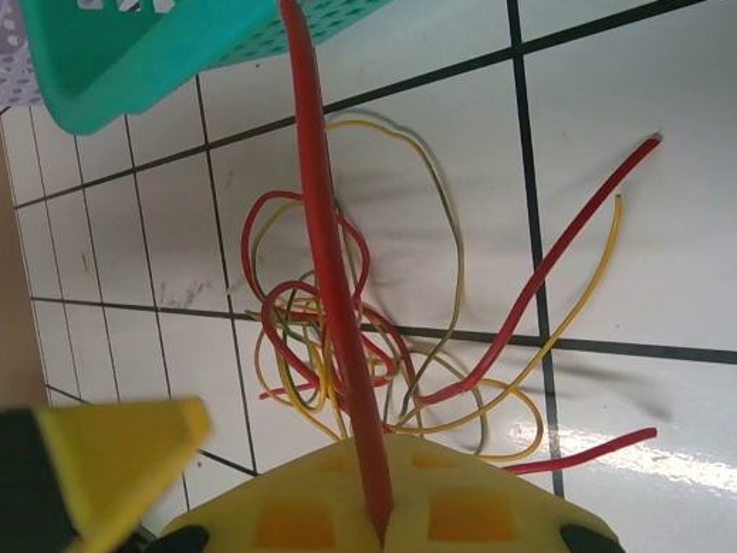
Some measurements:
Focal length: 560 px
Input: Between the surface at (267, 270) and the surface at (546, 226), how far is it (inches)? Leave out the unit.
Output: 6.3
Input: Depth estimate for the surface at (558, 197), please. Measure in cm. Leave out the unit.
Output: 18.3
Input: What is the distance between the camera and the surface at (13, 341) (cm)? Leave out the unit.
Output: 67.2
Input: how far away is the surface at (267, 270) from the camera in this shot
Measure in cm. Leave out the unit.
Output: 30.2
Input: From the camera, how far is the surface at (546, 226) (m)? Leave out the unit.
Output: 0.188
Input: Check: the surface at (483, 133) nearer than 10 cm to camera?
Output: nope
